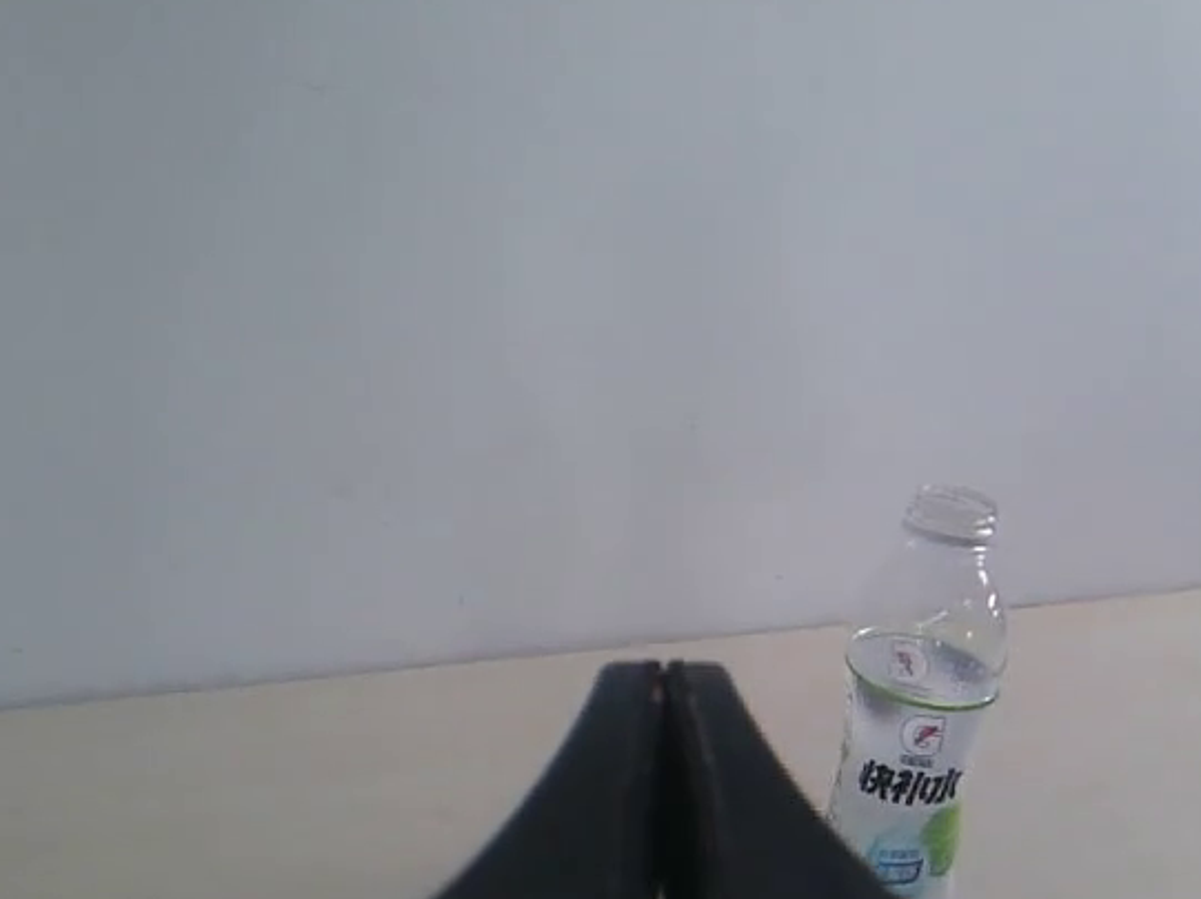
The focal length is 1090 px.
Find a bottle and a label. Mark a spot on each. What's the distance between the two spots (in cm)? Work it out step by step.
Bottle: at (924, 655), depth ≈ 46.8 cm
Label: at (895, 806), depth ≈ 48.8 cm
Difference across the image ≈ 7.1 cm
Depth difference = 48.8 − 46.8 = 2.0 cm
Straight-line distance = √(difference across the image² + depth difference²) = √(7.1² + 2.0²) = 7.4 cm
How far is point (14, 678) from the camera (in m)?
0.625
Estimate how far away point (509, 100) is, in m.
0.612
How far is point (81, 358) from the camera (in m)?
0.580
